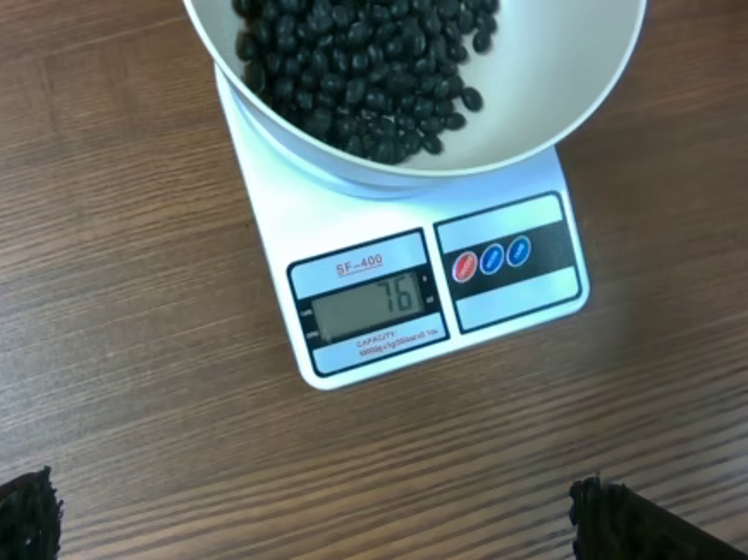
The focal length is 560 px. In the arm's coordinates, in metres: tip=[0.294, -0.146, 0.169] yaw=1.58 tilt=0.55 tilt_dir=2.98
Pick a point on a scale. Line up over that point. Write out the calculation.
Scale: pixel (422, 272)
Spot straight below the gripper: (288, 409)
Error right in the image: about 0.062 m
Error up in the image: about 0.066 m
Image right, in the arm's axes = (cos(yaw), sin(yaw)) = (cos(1.58), sin(1.58)) = (-0.009, 1.000)
Image up, in the arm's axes = (-sin(yaw), cos(yaw)) = (-1.000, -0.009)
Move = error right * image right + error up * image up = 0.062 * (-0.009, 1.000) + 0.066 * (-1.000, -0.009) = (-0.067, 0.061) m
Goal = tip + move = (0.294, -0.146) + (-0.067, 0.061) = (0.227, -0.085) m
Distance to move = sqrt((-0.067)^2 + 0.061^2) = 0.091 m
Already lined up (within 0.02 m)? 0.091 >= 0.02, so no
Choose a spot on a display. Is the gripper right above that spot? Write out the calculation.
Display: pixel (384, 301)
Spot straight below the gripper: (288, 409)
Error right in the image: about 0.043 m
Error up in the image: about 0.052 m
Image right, in the arm's axes = (cos(yaw), sin(yaw)) = (cos(1.58), sin(1.58)) = (-0.009, 1.000)
Image up, in the arm's axes = (-sin(yaw), cos(yaw)) = (-1.000, -0.009)
Move = error right * image right + error up * image up = 0.043 * (-0.009, 1.000) + 0.052 * (-1.000, -0.009) = (-0.052, 0.043) m
Goal = tip + move = (0.294, -0.146) + (-0.052, 0.043) = (0.242, -0.103) m
Distance to move = sqrt((-0.052)^2 + 0.043^2) = 0.067 m
Lined up (within 0.02 m)? 0.067 >= 0.02, so no
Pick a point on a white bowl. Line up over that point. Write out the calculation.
White bowl: pixel (547, 71)
Spot straight below the gripper: (288, 409)
Error right in the image: about 0.103 m
Error up in the image: about 0.146 m
Image right, in the arm's axes = (cos(yaw), sin(yaw)) = (cos(1.58), sin(1.58)) = (-0.009, 1.000)
Image up, in the arm's axes = (-sin(yaw), cos(yaw)) = (-1.000, -0.009)
Move = error right * image right + error up * image up = 0.103 * (-0.009, 1.000) + 0.146 * (-1.000, -0.009) = (-0.147, 0.102) m
Goal = tip + move = (0.294, -0.146) + (-0.147, 0.102) = (0.147, -0.044) m
Distance to move = sqrt((-0.147)^2 + 0.102^2) = 0.179 m
Already lined up (within 0.02 m)? 0.179 >= 0.02, so no
